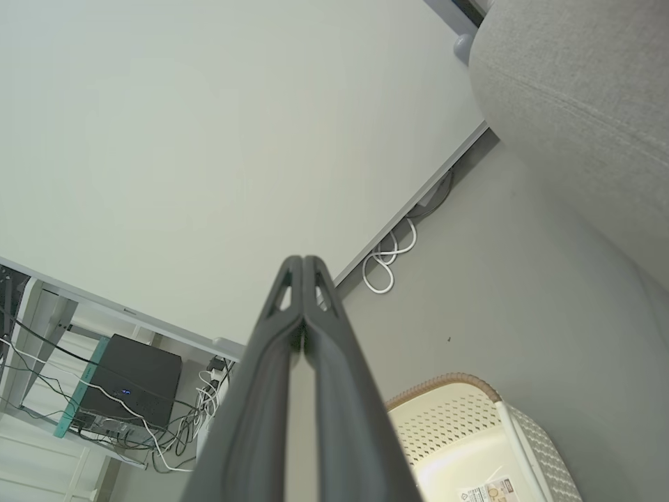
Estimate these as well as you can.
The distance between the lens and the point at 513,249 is 0.630 meters.
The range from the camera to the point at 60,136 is 0.605 meters.
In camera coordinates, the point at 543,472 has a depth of 0.317 meters.
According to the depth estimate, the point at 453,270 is 0.720 meters from the camera.
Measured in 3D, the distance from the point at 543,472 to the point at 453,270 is 0.438 meters.
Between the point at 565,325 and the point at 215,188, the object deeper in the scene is the point at 215,188.
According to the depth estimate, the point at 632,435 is 0.394 meters from the camera.
